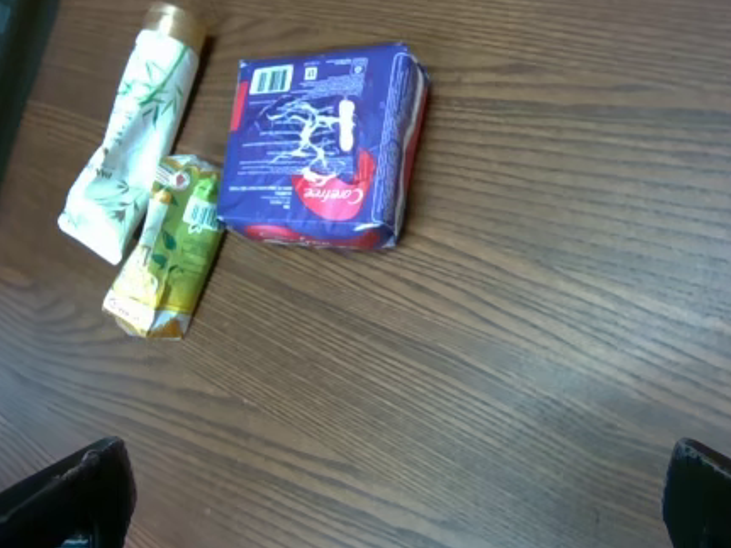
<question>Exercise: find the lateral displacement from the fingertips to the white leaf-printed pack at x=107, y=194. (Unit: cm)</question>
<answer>Something like 22.6 cm left.</answer>
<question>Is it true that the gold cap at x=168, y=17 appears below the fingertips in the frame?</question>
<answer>No.</answer>
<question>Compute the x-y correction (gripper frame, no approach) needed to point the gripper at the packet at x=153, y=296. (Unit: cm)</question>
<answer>It's 17.6 cm left and 11.2 cm down.</answer>
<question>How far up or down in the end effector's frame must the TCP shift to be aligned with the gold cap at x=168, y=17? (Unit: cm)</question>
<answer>Shift 7.1 cm up.</answer>
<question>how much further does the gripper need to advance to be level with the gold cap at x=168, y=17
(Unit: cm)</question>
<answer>It's 40.2 cm.</answer>
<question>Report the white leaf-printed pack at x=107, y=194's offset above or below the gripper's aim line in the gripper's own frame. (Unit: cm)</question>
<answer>You'd move 5.4 cm down.</answer>
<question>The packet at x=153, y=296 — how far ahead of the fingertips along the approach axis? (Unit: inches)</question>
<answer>Close to 11.0 in.</answer>
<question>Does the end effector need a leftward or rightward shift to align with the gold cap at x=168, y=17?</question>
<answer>The gold cap at x=168, y=17? left.</answer>
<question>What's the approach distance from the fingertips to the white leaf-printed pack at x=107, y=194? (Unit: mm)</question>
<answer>Approx. 338 mm.</answer>
